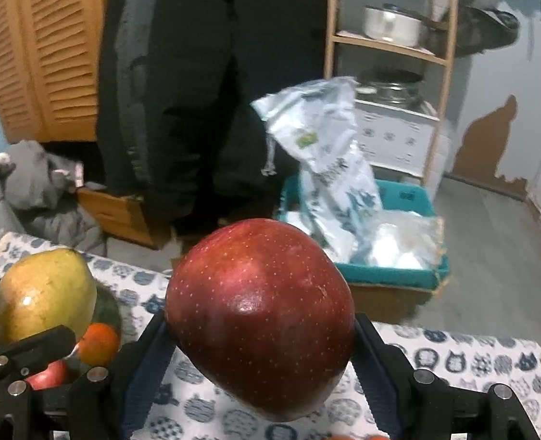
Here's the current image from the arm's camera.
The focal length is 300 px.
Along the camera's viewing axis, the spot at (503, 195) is 137.7 cm out.
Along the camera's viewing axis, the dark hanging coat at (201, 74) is 49.9 cm out.
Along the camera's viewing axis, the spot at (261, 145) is 59.9 cm out.
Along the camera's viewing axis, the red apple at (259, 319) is 8.3 cm out.
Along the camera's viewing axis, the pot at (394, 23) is 54.5 cm out.
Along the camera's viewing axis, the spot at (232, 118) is 60.7 cm out.
